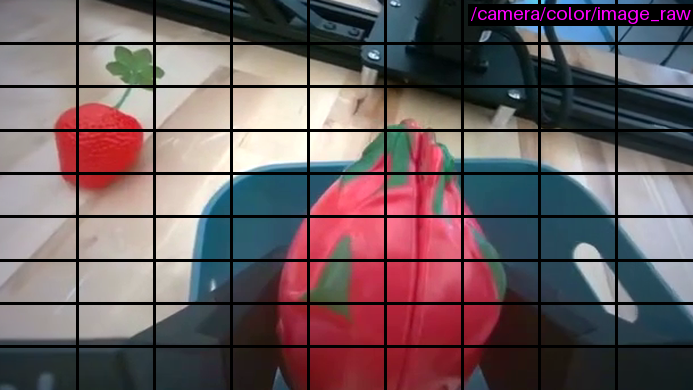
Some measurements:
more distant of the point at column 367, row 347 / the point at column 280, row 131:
The point at column 280, row 131
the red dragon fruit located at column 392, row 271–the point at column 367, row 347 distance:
15 mm
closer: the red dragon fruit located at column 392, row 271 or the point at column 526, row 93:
The red dragon fruit located at column 392, row 271
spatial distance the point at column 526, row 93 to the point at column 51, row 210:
303 mm
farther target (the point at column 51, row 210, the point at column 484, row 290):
The point at column 51, row 210
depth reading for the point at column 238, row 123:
238 mm
